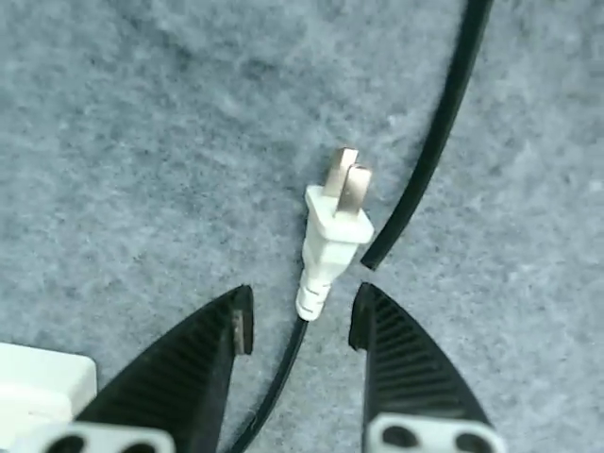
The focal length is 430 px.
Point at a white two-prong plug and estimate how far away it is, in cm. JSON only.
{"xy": [338, 226], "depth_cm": 12.7}
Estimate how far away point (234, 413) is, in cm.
16.9
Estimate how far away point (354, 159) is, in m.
0.131
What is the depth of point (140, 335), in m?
0.158
